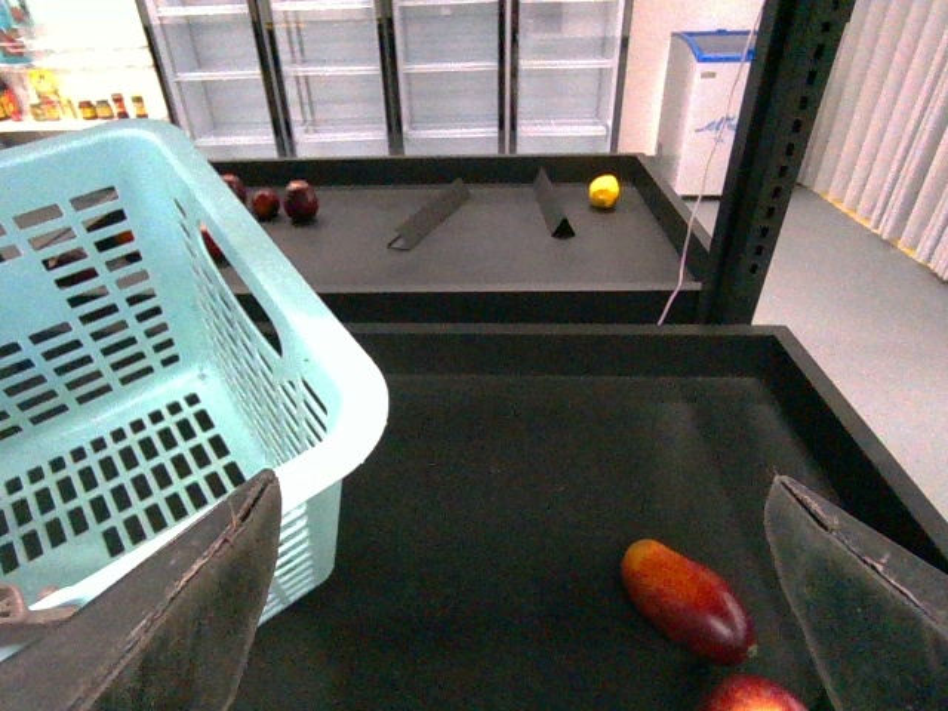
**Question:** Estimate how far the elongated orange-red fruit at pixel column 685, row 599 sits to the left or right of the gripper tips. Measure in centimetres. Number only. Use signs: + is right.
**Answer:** 16.1

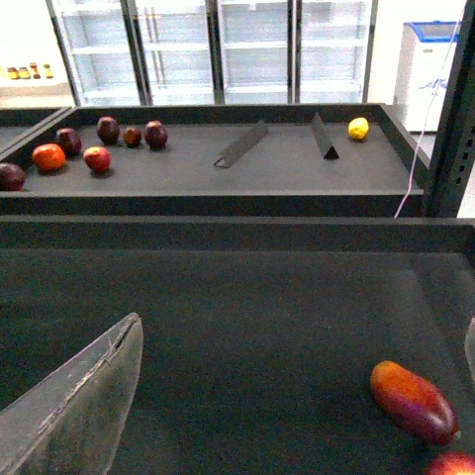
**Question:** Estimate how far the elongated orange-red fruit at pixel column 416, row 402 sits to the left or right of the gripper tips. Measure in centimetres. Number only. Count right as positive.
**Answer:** 16.8

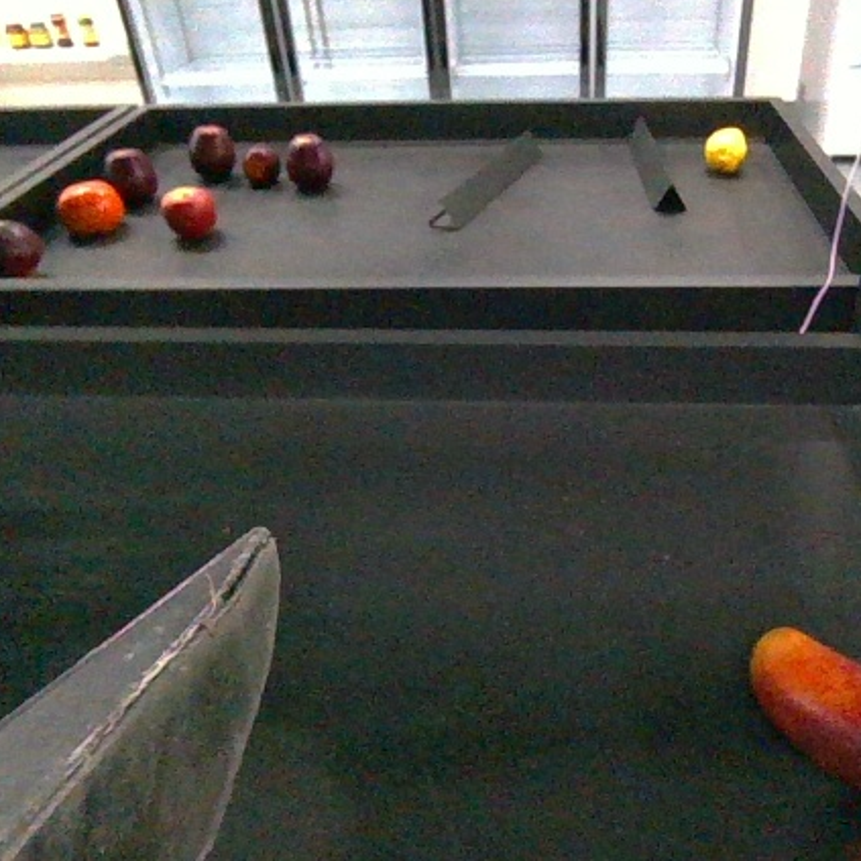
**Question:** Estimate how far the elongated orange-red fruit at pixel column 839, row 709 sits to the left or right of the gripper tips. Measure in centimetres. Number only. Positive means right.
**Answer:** 16.7

